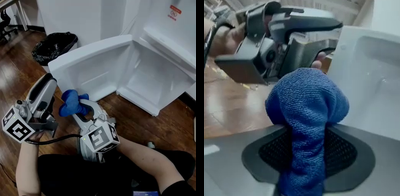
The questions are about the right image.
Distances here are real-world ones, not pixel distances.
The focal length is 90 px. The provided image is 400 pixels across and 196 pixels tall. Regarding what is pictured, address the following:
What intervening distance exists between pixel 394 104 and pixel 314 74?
0.128 metres

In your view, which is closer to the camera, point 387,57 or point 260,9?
point 260,9

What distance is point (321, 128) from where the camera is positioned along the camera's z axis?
0.092 meters

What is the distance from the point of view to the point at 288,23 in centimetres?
8.4

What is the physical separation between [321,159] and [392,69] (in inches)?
6.24

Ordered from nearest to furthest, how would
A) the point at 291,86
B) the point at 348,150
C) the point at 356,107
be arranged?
1. the point at 348,150
2. the point at 291,86
3. the point at 356,107

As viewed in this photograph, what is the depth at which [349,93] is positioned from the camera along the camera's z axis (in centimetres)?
12.9

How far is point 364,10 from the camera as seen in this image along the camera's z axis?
1.267 meters

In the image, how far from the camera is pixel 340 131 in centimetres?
8.1

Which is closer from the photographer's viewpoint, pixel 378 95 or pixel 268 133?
pixel 268 133

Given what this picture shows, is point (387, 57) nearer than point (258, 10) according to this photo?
No

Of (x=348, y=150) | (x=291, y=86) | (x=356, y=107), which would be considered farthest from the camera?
(x=356, y=107)

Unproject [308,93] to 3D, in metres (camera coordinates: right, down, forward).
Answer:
(0.006, -0.004, 0.086)

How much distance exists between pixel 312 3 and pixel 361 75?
3335 mm

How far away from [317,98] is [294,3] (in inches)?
148.62

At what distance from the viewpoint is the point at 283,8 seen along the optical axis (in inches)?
3.17

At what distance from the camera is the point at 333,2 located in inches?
63.00

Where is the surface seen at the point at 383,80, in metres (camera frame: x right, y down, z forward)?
(0.122, -0.020, 0.108)

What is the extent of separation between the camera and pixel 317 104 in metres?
0.087

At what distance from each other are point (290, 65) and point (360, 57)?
110mm

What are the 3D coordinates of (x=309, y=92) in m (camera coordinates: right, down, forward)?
(0.007, -0.005, 0.086)

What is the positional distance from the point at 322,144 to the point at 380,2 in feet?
3.720

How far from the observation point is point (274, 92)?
10.0 cm
